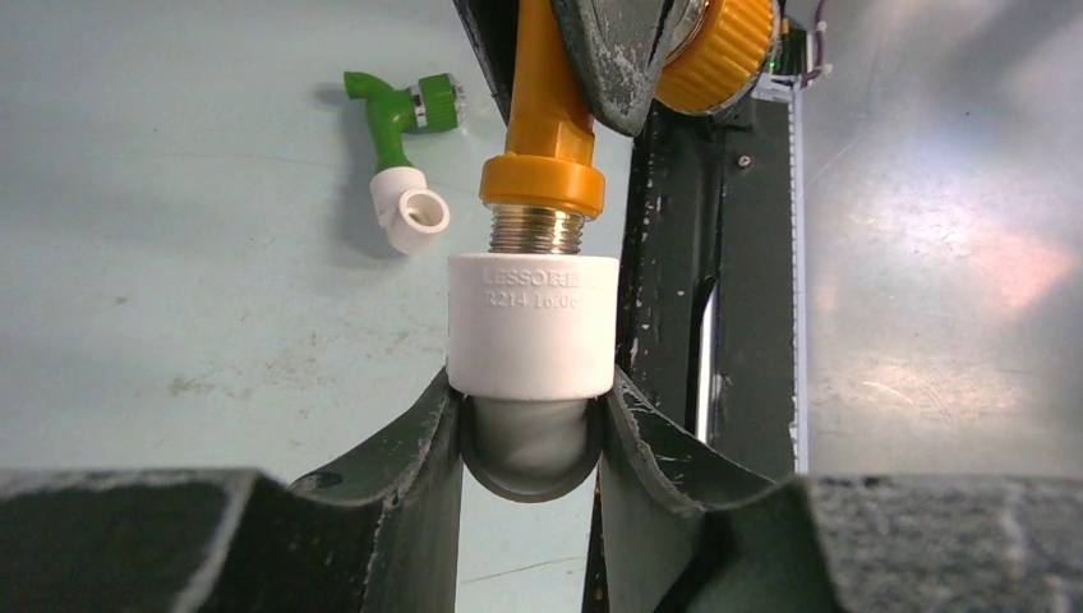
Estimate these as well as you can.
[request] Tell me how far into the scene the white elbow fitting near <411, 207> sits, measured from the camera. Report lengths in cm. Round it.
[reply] approx. 35cm
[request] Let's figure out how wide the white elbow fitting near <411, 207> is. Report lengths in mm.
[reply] approx. 38mm
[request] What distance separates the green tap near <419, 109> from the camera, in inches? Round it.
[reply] approx. 15in
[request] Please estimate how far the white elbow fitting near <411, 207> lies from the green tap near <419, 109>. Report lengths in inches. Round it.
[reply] approx. 3in
